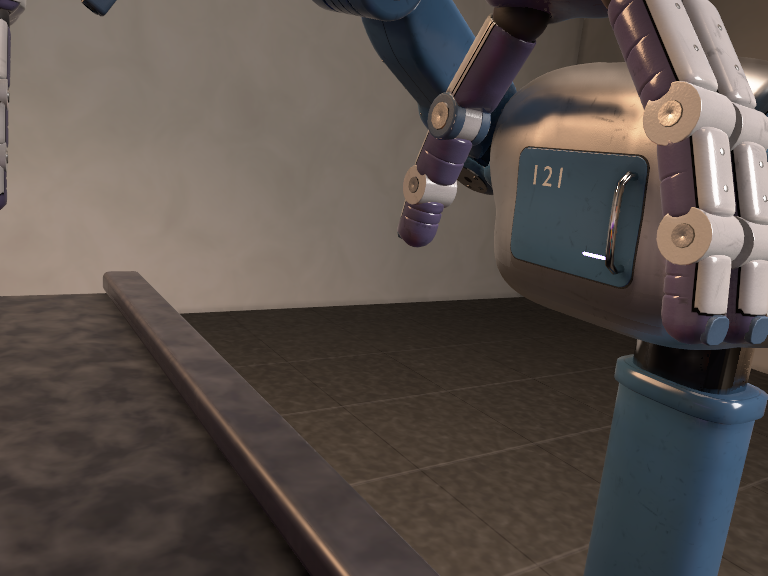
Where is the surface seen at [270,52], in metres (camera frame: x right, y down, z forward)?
(-0.699, -1.450, 3.888)

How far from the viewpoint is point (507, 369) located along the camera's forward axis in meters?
3.594

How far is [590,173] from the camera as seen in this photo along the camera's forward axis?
59.8cm

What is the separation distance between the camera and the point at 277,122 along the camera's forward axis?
158.19 inches

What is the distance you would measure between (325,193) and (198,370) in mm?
3728

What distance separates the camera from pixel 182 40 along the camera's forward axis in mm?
3603

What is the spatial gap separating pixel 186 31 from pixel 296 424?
238.4 centimetres

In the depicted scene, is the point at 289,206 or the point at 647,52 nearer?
the point at 647,52

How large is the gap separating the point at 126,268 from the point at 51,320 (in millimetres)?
3043

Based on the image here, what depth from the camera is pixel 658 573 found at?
0.804 metres

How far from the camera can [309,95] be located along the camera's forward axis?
4.090 meters

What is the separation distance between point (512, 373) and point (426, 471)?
1.335 meters

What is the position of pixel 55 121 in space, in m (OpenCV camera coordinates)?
(-1.749, -0.887, 3.363)

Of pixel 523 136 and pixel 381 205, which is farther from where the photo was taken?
pixel 381 205

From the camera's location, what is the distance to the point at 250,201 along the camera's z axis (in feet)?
13.278

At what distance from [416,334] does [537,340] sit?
0.844 metres

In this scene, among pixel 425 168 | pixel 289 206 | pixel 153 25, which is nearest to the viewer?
pixel 425 168

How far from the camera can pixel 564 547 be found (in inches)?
77.36

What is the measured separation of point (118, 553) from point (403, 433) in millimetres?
2264

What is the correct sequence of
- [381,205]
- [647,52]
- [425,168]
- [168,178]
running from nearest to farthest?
[647,52] < [425,168] < [168,178] < [381,205]

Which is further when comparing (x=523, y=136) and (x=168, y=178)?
(x=168, y=178)

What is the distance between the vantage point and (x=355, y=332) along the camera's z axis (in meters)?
3.984

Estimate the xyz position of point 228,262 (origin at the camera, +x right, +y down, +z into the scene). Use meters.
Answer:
(-1.001, -0.164, 4.066)
